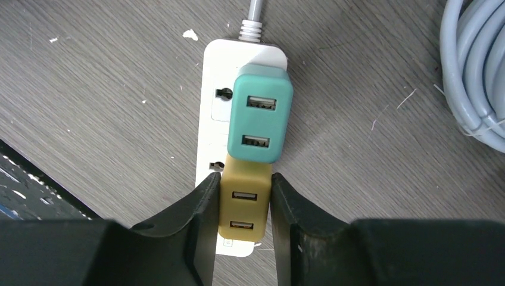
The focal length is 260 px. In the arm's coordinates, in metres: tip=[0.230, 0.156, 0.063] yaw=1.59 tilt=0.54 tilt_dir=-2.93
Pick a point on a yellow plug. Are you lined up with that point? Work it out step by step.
Yellow plug: at (246, 179)
Spot straight below the gripper: (244, 177)
Error right in the picture ≈ 0.003 m
Error up in the picture ≈ 0.011 m
Picture right, in the arm's axes = (cos(yaw), sin(yaw)) = (cos(1.59), sin(1.59)) = (-0.019, 1.000)
Picture up, in the arm's axes = (-sin(yaw), cos(yaw)) = (-1.000, -0.019)
Move = error right × picture right + error up × picture up = 0.003 × (-0.019, 1.000) + 0.011 × (-1.000, -0.019) = (-0.011, 0.003) m
Goal = tip + move = (0.230, 0.156) + (-0.011, 0.003) = (0.219, 0.159) m
Distance to move = √((-0.011)² + 0.003²) = 0.011 m
Lined up (within 0.02 m)? 0.011 < 0.02, so yes
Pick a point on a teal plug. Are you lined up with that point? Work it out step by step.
Teal plug: at (262, 86)
Spot straight below the gripper: (244, 177)
Error right in the picture ≈ 0.011 m
Error up in the picture ≈ 0.054 m
Picture right, in the arm's axes = (cos(yaw), sin(yaw)) = (cos(1.59), sin(1.59)) = (-0.019, 1.000)
Picture up, in the arm's axes = (-sin(yaw), cos(yaw)) = (-1.000, -0.019)
Move = error right × picture right + error up × picture up = 0.011 × (-0.019, 1.000) + 0.054 × (-1.000, -0.019) = (-0.054, 0.010) m
Goal = tip + move = (0.230, 0.156) + (-0.054, 0.010) = (0.176, 0.166) m
Distance to move = √((-0.054)² + 0.010²) = 0.055 m
Lined up (within 0.02 m)? 0.055 ≥ 0.02, so no
